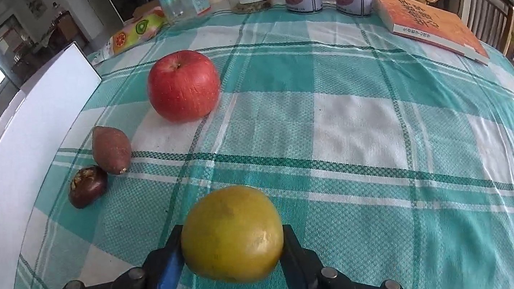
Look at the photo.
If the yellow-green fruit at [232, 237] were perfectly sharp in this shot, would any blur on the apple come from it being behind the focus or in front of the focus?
behind the focus
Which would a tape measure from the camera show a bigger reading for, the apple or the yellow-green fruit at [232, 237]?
the apple
